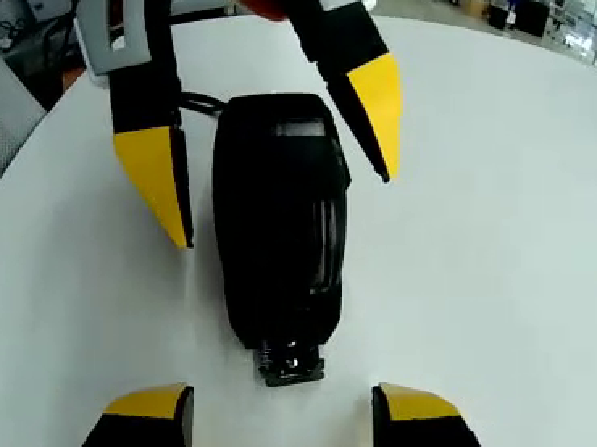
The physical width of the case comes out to 1.8 inches.
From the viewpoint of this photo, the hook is 4.9 inches away.
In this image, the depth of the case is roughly 4.2 inches.
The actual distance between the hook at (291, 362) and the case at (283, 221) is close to 2.2 inches.
